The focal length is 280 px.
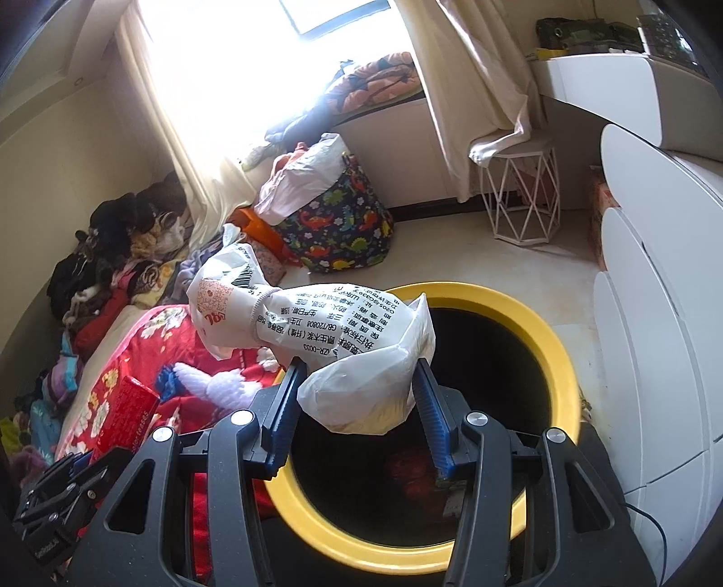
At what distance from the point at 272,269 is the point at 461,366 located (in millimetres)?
1453

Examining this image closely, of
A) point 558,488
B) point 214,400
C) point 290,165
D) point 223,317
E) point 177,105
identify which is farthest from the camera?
point 177,105

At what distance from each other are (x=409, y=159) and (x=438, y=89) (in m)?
0.44

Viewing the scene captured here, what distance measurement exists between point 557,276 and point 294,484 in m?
1.03

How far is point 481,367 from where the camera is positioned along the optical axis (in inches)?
11.27

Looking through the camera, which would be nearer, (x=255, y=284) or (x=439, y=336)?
(x=255, y=284)

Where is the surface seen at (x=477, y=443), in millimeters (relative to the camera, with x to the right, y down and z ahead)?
(35, 44, 69)

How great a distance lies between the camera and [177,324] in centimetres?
51.5

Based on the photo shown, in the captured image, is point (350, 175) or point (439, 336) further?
point (350, 175)

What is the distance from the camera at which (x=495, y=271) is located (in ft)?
3.23

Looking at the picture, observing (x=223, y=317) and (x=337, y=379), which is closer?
(x=337, y=379)

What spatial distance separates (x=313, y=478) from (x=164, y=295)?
171.3 cm

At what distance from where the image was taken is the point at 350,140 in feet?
4.14

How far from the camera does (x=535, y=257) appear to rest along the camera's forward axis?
93.9 centimetres

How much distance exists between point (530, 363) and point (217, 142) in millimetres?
1890

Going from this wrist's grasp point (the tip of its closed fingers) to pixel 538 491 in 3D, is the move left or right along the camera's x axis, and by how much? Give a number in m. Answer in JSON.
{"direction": "right", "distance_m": 0.051}

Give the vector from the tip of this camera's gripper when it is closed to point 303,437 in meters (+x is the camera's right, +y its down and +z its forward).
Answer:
(-0.056, 0.103, 0.116)

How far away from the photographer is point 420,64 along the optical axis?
0.76 metres

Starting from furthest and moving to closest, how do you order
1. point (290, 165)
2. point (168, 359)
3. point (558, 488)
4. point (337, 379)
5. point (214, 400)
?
1. point (290, 165)
2. point (168, 359)
3. point (214, 400)
4. point (337, 379)
5. point (558, 488)

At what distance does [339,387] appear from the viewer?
0.09 metres

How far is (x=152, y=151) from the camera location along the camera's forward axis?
164.7 cm

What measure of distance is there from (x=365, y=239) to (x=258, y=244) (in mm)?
717

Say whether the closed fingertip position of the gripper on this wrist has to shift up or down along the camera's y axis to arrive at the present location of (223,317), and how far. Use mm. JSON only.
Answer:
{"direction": "up", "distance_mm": 25}

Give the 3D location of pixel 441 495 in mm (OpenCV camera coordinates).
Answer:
(112, 272, 295)

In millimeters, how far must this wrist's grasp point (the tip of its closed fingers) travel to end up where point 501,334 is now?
178

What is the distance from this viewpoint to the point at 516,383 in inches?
9.24

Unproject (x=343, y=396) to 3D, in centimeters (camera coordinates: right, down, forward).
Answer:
(-0.5, 3.4, 9.0)
